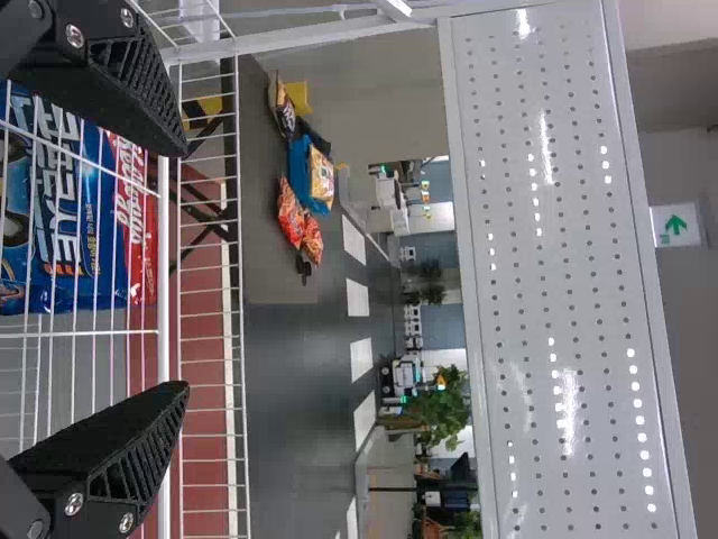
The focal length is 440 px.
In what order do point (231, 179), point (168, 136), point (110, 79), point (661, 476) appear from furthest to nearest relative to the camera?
point (231, 179) → point (661, 476) → point (168, 136) → point (110, 79)

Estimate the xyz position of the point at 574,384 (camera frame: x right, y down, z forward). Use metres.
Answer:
(0.201, 0.113, 0.420)

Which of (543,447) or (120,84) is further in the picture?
(543,447)

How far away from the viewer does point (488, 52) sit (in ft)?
1.55

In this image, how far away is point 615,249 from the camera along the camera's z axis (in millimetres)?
430

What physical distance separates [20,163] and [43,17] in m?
0.43

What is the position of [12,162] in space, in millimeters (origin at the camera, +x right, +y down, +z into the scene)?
(-342, -102, 427)

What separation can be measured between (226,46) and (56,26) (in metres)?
0.51

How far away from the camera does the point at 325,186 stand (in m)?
1.66

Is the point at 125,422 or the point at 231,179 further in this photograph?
the point at 231,179

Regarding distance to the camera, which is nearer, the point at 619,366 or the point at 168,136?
the point at 168,136

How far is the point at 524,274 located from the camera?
0.44 meters

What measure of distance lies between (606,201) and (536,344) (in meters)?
0.16

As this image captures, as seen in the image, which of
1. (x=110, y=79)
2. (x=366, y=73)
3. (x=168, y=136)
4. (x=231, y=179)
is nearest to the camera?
(x=110, y=79)

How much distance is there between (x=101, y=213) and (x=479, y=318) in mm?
409

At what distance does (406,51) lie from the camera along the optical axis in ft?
5.26

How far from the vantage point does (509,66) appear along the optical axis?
1.533ft

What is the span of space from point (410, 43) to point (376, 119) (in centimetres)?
42.1

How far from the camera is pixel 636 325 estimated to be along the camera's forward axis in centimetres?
41.8

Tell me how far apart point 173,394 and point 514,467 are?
1.207ft

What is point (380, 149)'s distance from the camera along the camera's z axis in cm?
221.0

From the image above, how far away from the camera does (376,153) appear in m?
2.25

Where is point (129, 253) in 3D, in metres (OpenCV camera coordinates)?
(-0.263, -0.015, 0.494)
